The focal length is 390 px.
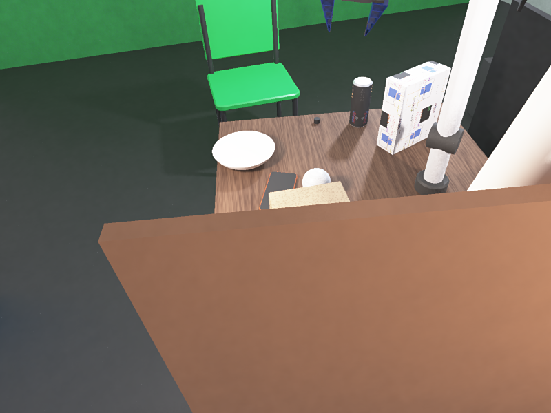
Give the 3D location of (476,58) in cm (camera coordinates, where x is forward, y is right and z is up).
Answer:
(68.1, 35.3, 26.1)

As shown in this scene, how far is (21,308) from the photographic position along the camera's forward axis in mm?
1666

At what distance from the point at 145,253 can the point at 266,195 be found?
617mm

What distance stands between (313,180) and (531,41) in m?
0.663

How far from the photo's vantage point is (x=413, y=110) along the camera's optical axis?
96.9 centimetres

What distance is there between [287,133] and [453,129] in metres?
0.479

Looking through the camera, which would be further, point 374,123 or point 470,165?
point 374,123

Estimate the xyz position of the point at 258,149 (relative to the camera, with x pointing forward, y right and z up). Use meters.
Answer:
(1.070, -0.047, 0.159)

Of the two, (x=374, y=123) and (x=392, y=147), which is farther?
(x=374, y=123)

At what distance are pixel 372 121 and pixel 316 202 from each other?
50.3cm

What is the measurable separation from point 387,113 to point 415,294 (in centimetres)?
68.9

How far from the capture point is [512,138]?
1.381 feet

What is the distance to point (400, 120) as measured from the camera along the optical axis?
96.3 centimetres

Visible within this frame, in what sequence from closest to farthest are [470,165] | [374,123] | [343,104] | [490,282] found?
[490,282] < [470,165] < [374,123] < [343,104]

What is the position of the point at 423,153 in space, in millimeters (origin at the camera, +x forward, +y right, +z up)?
(1029, 394, 140)

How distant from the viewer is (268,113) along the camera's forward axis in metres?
2.742

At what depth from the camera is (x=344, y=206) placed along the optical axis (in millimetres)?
320

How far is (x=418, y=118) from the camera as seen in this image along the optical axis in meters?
1.000

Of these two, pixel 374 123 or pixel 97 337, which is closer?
pixel 374 123

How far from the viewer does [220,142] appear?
1.058 m

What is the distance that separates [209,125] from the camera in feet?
8.754

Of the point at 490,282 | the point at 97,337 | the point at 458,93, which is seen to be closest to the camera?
the point at 490,282

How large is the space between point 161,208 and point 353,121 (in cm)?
129.7
